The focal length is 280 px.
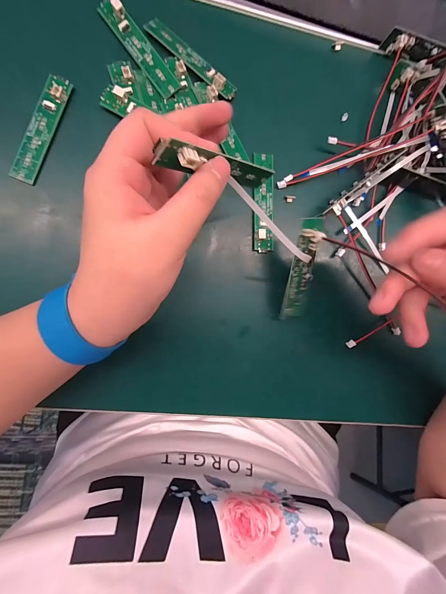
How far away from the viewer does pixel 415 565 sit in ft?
0.58

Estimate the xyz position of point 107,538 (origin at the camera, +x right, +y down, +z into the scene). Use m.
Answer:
(-0.059, 0.124, 0.143)

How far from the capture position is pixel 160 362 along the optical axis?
221 mm

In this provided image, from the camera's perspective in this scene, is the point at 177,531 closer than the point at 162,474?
Yes

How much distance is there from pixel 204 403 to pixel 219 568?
103 mm

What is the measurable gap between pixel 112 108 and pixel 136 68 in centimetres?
3.9

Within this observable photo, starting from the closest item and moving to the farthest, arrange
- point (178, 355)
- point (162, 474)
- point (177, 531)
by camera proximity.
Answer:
point (177, 531), point (162, 474), point (178, 355)

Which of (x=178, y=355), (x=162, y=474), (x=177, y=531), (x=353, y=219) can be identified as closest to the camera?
(x=177, y=531)

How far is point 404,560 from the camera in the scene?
17.8cm

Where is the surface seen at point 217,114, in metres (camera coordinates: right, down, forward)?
(-0.003, -0.106, 0.161)

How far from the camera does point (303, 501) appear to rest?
19.0 centimetres

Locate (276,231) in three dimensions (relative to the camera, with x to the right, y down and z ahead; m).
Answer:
(0.033, -0.040, 0.171)

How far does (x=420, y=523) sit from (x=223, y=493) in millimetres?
192

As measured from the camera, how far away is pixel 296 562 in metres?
0.16

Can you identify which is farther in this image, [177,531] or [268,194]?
[268,194]

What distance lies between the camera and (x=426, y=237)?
5.59 inches

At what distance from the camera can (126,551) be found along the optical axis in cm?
14.2

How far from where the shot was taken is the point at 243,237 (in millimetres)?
241

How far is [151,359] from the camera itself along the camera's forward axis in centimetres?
21.9

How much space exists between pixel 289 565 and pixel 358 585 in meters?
0.04

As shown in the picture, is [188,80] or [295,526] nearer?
[295,526]

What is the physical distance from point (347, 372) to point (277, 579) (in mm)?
160

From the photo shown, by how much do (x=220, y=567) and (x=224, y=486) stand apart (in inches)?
1.62
